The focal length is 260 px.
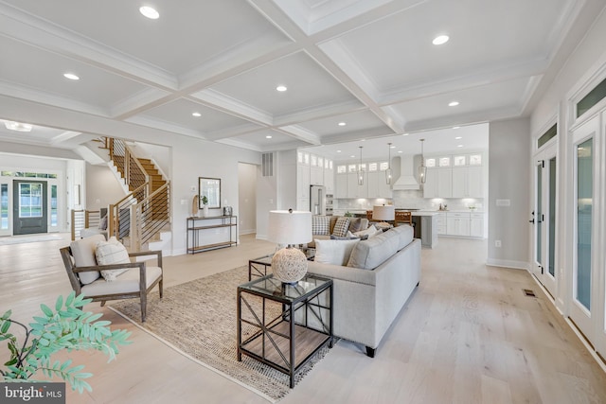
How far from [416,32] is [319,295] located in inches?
104

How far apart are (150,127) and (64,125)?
1308 millimetres

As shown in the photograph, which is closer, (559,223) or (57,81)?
(559,223)

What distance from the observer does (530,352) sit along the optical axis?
2207 mm

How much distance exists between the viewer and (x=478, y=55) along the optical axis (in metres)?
2.97

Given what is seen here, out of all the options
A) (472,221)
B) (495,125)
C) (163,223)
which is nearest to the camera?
(495,125)

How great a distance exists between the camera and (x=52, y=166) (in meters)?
9.41

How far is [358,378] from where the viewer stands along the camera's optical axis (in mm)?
1893

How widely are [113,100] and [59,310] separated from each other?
189 inches

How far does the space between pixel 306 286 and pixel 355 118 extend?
4010 millimetres

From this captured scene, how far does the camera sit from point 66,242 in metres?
7.68

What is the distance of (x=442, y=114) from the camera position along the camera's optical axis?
4941 mm

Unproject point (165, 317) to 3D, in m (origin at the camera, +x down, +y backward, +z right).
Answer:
(1.23, -2.81, -1.47)

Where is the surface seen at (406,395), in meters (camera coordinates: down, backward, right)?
(1.27, -1.73, 0.68)

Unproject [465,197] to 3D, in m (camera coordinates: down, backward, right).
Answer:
(-0.15, -8.26, 5.08)

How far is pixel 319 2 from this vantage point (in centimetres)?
222

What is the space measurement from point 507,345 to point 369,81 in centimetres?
327

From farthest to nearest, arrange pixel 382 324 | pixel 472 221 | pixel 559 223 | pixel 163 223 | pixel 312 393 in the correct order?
1. pixel 472 221
2. pixel 163 223
3. pixel 559 223
4. pixel 382 324
5. pixel 312 393

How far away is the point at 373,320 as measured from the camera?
6.94ft

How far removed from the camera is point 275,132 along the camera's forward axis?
6371mm

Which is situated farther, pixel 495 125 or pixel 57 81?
pixel 495 125

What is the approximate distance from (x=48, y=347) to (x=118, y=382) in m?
1.59

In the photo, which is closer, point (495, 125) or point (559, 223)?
point (559, 223)
